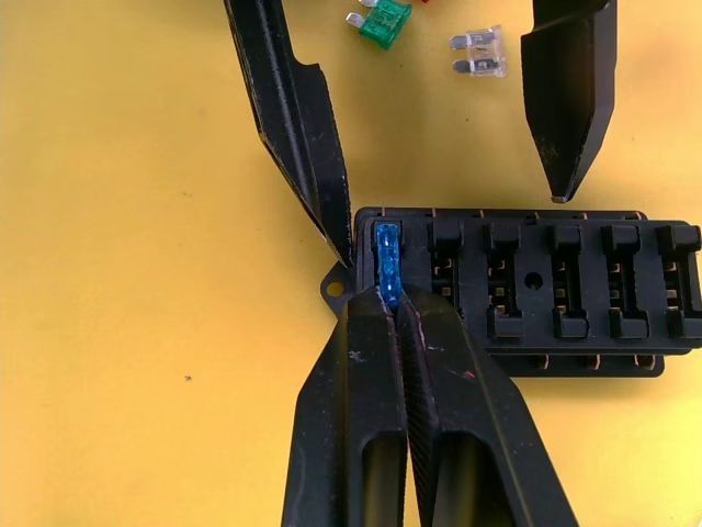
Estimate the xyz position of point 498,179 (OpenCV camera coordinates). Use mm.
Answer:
(50, -27, 146)

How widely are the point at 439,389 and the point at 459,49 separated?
0.447ft

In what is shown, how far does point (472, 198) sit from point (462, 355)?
3.46 inches

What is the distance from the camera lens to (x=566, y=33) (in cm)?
11.5

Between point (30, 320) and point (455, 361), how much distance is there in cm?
13.9

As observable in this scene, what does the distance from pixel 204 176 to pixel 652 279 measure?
0.137 m

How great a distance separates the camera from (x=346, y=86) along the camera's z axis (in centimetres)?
15.4

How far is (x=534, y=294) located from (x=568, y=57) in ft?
0.214

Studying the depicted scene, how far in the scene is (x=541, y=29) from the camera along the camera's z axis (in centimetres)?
12.3

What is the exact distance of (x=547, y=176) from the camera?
0.444 feet

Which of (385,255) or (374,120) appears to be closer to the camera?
(385,255)

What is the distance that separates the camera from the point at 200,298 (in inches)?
5.43

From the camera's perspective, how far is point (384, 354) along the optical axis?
68 millimetres

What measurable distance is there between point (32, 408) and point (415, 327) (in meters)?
0.128

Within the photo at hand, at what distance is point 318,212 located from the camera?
109 millimetres

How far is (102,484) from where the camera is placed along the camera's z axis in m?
0.128

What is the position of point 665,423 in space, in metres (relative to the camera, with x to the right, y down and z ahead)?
(0.095, 0.049, 0.128)

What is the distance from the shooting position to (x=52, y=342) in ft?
0.446

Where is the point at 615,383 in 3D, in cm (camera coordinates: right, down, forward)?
(8.1, 3.8, 13.0)
